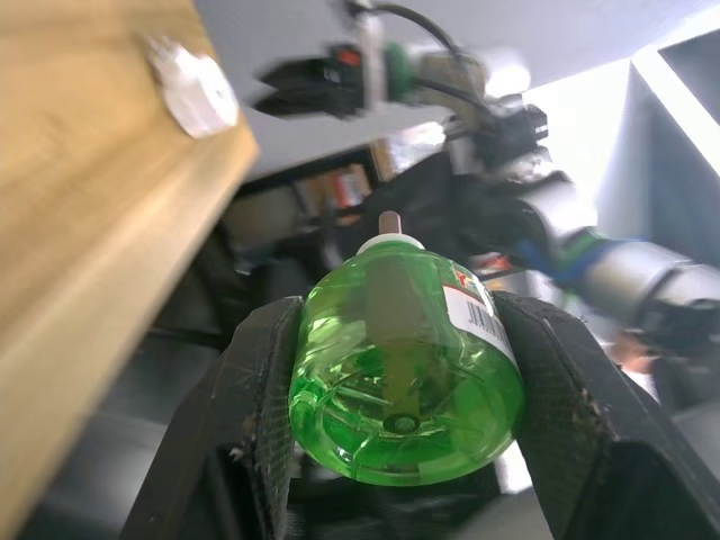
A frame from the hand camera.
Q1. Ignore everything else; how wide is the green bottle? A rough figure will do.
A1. ~5 centimetres

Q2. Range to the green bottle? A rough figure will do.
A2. ~7 centimetres

